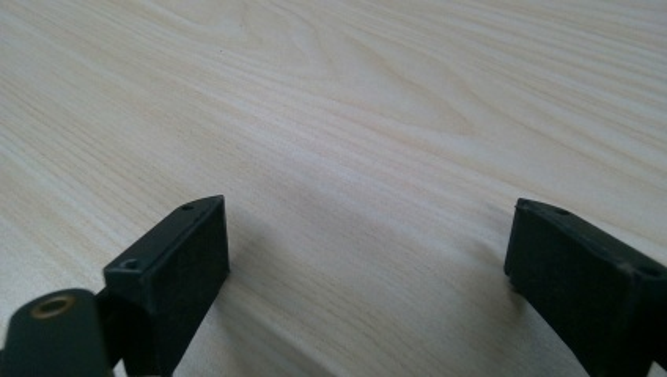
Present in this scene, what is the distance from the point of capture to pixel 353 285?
98 mm

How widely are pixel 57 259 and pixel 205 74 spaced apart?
8.4 cm

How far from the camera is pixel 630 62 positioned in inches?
5.64

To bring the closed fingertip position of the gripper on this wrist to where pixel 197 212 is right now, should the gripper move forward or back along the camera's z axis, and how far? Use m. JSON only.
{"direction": "back", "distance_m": 0.036}

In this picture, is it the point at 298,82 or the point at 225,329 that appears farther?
the point at 298,82

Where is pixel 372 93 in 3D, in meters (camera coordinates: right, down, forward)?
(0.015, -0.037, 0.134)

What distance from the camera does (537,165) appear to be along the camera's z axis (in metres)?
0.118

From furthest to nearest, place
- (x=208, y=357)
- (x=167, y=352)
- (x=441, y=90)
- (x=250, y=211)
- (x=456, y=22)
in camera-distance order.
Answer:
(x=456, y=22), (x=441, y=90), (x=250, y=211), (x=208, y=357), (x=167, y=352)

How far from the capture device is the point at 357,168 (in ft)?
0.384

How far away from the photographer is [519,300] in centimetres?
9.6

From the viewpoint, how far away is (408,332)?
0.092 meters

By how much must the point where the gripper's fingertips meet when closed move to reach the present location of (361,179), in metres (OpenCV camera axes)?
(0.001, -0.009, 0.002)

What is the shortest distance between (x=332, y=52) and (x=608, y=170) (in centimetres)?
11.2

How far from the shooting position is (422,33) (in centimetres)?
15.2

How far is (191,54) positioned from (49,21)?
75 millimetres

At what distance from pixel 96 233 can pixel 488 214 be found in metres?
0.124

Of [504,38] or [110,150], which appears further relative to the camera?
[504,38]

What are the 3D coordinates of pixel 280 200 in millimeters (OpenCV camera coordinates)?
(-17, 4, 111)

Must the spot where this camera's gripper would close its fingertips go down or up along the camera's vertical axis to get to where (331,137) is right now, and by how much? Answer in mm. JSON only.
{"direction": "up", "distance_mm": 25}

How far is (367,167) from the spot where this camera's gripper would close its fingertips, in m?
0.015

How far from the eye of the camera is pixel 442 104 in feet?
0.431

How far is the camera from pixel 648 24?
0.509 ft

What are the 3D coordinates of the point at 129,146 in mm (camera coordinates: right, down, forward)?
(-73, -15, 122)

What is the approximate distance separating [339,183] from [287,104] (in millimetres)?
40

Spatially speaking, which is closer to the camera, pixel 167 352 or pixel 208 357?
pixel 167 352

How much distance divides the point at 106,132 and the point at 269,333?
9.6 cm

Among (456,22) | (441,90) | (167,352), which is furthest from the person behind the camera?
(456,22)
